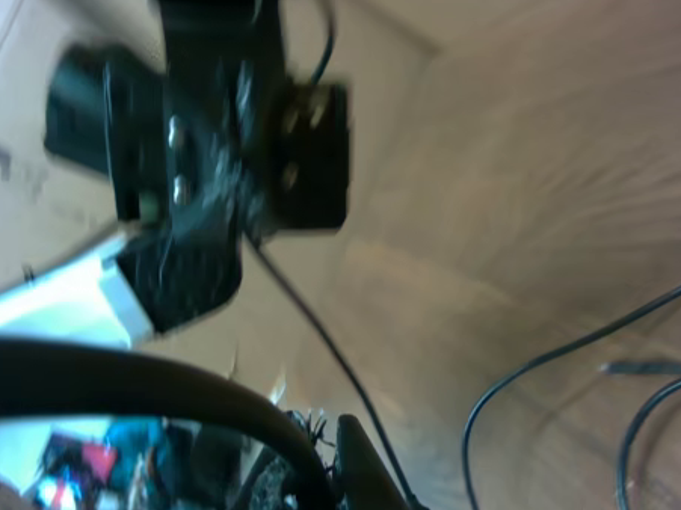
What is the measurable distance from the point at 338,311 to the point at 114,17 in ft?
2.104

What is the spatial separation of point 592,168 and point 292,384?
25.38 inches

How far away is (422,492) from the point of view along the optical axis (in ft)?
1.459

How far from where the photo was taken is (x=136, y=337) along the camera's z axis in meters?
0.271

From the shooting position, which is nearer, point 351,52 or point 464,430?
point 464,430

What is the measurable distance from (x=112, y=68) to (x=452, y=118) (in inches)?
24.37

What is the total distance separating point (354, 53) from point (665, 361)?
806 mm

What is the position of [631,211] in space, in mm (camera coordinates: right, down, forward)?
(215, -32, 363)

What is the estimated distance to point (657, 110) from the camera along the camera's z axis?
0.380 metres

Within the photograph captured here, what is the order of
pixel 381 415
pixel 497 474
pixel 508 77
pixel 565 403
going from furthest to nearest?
pixel 508 77 → pixel 381 415 → pixel 497 474 → pixel 565 403

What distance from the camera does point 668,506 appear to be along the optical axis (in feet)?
0.854

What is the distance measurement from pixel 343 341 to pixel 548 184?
15.95 inches

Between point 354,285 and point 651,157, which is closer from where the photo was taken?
point 651,157

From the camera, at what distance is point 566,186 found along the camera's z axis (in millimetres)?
438

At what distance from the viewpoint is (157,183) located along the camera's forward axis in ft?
0.672

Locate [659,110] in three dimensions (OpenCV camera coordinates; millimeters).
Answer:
(246, -111, 380)

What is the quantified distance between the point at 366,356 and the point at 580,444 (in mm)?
364

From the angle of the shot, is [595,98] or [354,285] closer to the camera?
[595,98]

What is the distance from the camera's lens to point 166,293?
266mm

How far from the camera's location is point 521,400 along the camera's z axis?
15.06 inches

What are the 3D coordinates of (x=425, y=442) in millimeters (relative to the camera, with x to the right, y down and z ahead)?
(81, 181, 471)

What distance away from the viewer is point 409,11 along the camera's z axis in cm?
84.4

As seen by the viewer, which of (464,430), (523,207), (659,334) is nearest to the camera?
(659,334)
